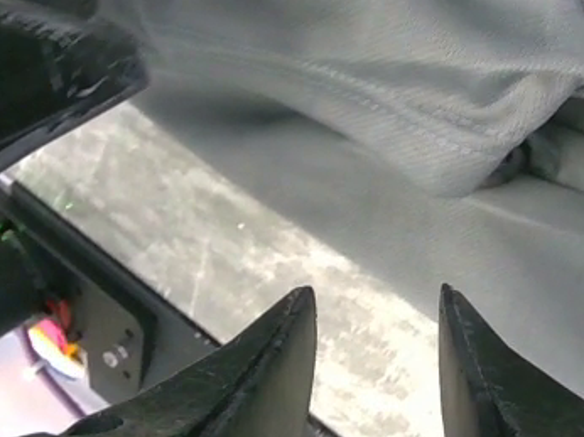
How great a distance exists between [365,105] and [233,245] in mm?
141

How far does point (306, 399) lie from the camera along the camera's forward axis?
0.456 ft

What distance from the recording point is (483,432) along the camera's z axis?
7.3 centimetres

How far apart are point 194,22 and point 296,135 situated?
47 mm

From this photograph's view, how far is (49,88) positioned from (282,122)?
0.317 ft

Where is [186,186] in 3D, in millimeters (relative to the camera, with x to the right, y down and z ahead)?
(-44, -14, 298)

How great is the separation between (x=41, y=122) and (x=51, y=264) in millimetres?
270

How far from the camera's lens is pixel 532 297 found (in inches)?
8.00

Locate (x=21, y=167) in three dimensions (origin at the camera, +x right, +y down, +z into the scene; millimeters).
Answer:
(-146, -28, 389)

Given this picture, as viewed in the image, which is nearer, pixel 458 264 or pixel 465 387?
pixel 465 387

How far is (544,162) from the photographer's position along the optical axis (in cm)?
17.2

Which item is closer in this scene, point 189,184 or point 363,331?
point 363,331

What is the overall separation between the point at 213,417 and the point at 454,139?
0.092 m

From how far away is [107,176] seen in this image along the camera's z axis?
1.101ft

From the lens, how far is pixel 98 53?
0.140 metres

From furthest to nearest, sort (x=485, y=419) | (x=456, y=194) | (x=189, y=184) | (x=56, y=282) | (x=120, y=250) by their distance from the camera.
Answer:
(x=56, y=282) > (x=120, y=250) > (x=189, y=184) > (x=456, y=194) > (x=485, y=419)

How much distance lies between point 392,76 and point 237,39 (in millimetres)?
58

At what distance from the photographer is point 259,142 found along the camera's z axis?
23.4cm

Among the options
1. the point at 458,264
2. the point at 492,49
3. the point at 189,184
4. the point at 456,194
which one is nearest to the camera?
the point at 492,49

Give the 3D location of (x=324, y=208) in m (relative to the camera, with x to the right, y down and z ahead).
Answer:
(0.012, -0.004, 0.233)

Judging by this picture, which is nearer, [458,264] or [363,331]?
[458,264]

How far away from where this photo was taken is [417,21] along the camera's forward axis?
0.145 meters

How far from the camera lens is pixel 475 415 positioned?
0.261 feet
